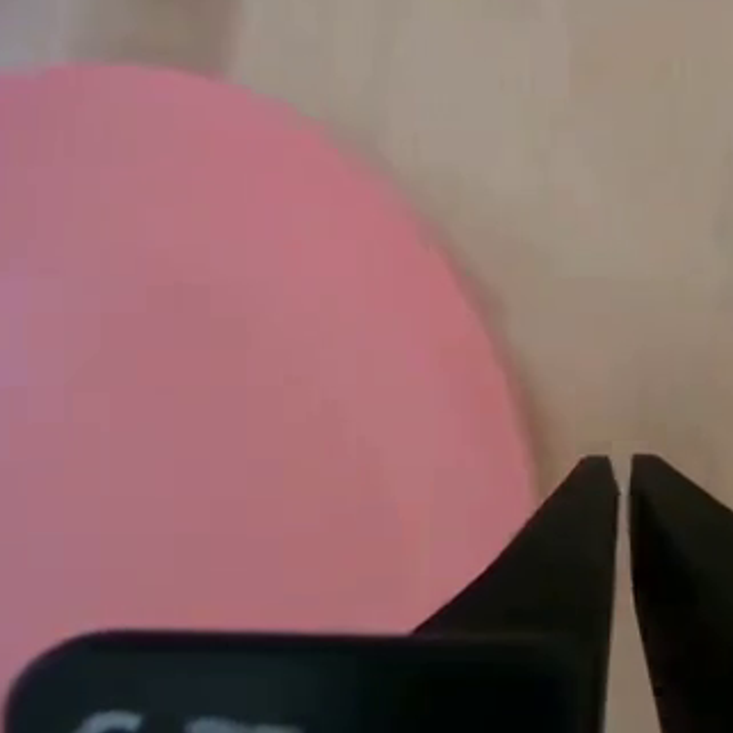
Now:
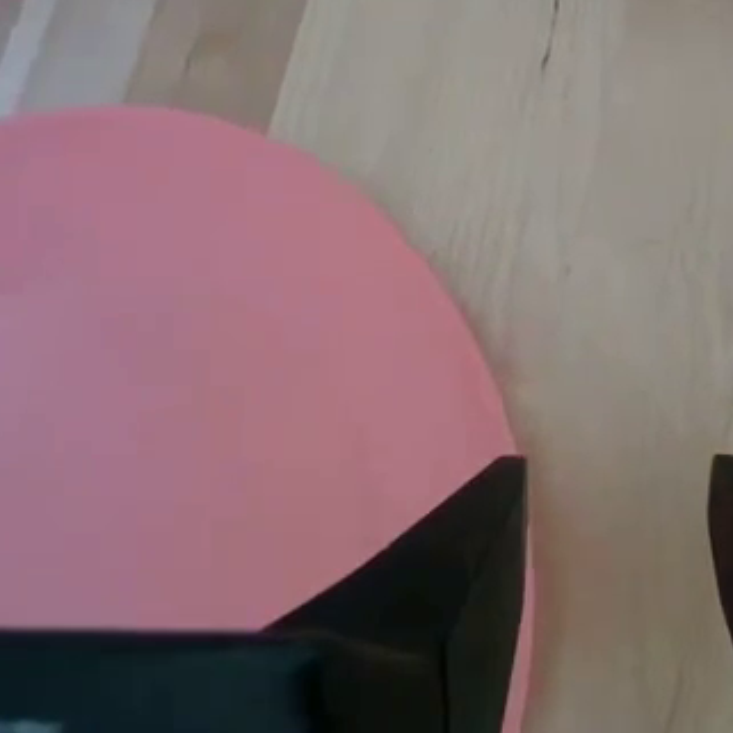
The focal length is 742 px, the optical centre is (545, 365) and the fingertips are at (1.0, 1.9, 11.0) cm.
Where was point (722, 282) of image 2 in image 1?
[703, 196]
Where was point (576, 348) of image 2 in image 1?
[553, 269]
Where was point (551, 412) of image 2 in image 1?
[534, 339]
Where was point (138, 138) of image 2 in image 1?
[93, 94]
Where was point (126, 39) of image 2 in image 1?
out of view
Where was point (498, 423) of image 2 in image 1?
[493, 369]
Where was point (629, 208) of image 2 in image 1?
[600, 125]
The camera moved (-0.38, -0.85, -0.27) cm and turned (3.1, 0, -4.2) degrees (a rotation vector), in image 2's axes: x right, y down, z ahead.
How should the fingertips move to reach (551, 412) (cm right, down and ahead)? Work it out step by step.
Match in image 1: (534, 339)
Lens distortion: small
With the camera's turn undone = (534, 339) rotated by (-3.1, 0, 4.2) degrees = (534, 378)
Disparity in y = 378 − 412 = -34 px
Pixels from centre = 378 − 365 = 13 px
Depth = (focal length × move down − pixels from centre × move ahead) ÷ disparity = (742 × (-0.85) − 13 × (-0.27)) ÷ (-34) = (-630.7 − (-3.51)) ÷ (-34) = -627.19 ÷ (-34) = 18.4 cm
Right of the camera = (x − centre x) × depth ÷ focal length = (551 − 545) × 18.4 ÷ 742 = 0.1 cm
Down from the camera = (y − centre y) × depth ÷ focal length = (412 − 365) × 18.4 ÷ 742 = 1.2 cm
From the fingertips = (right, down, depth) − fingertips = (0.1, 1.2, 18.4) − (1.0, 1.9, 11.0) = (-0.9, -0.7, 7.4) cm
Would the fingertips close on that exact spot? no
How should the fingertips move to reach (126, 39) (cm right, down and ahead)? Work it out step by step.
Match in image 1: out of view, so can't triangulate
Estimated depth ≈ 22.6 cm
Right of the camera ≈ -12.9 cm
Down from the camera ≈ -10.1 cm
From the fingertips = (right, down, depth) − fingertips = (-12.9, -10.1, 22.6) − (1.0, 1.9, 11.0) = (-13.9, -12.0, 11.6) cm
Would the fingertips close on that exact spot? no
